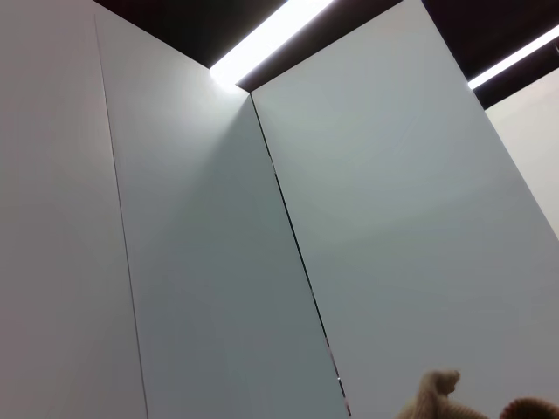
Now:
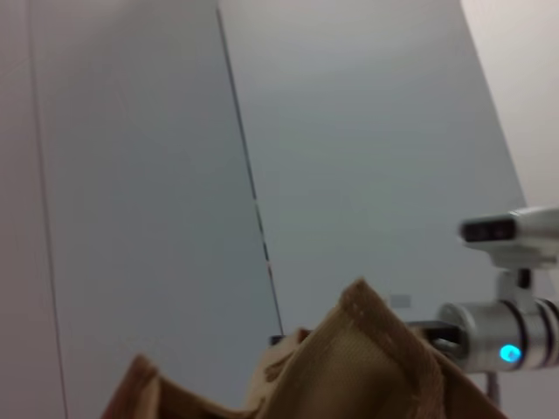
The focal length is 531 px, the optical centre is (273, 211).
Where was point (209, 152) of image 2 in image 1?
[284, 310]
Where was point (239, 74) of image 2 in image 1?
[305, 231]
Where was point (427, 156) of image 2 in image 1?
[507, 303]
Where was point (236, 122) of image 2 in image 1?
[305, 276]
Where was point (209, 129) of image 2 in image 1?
[282, 287]
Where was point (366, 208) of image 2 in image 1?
[451, 359]
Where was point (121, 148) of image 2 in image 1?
[208, 320]
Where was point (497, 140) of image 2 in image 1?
out of view
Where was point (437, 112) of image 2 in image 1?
[509, 257]
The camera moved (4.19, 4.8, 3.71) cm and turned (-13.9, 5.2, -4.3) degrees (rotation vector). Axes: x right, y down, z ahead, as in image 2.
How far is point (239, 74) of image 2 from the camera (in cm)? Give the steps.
Same point in image 1: (305, 231)
Lens distortion: small
Corrected for the turn = (305, 231) rotated by (13.9, -5.2, 4.3) degrees = (260, 101)
Shift in y = 101 - 74 = 27 px
Pixels from centre = 101 - 211 = -110 px
Depth = (focal length · move down - pixels from centre · move ahead) / shift = (531 · 4.8 - (-110) · 3.71) / 27 = (2548.8 - (-408.1)) / 27 = 2956.9 / 27 = 109.5 cm
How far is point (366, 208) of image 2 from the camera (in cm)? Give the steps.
Same point in image 1: (451, 359)
Lens distortion: small
Corrected for the turn = (451, 359) rotated by (13.9, -5.2, 4.3) degrees = (387, 235)
Shift in y = 235 - 208 = 27 px
Pixels from centre = 235 - 211 = 24 px
Depth = (focal length · move down - pixels from centre · move ahead) / shift = (531 · 4.8 - 24 · 3.71) / 27 = (2548.8 - 89.04) / 27 = 2459.76 / 27 = 91.1 cm
